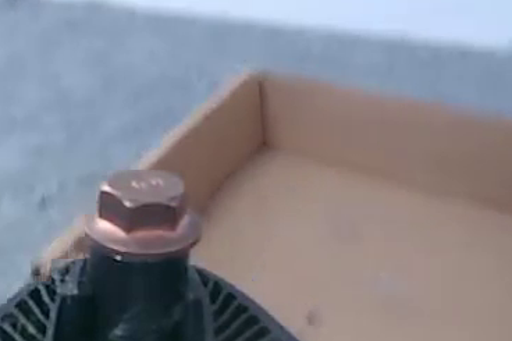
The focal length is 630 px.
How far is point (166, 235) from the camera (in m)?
0.11
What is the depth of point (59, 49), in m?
0.41
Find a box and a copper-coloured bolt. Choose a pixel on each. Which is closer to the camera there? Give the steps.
Box: pixel (423, 241), depth ≈ 24.5 cm
Copper-coloured bolt: pixel (145, 220), depth ≈ 10.8 cm
Depths: 10.8 < 24.5
Closer: copper-coloured bolt
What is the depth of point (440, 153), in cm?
26.1
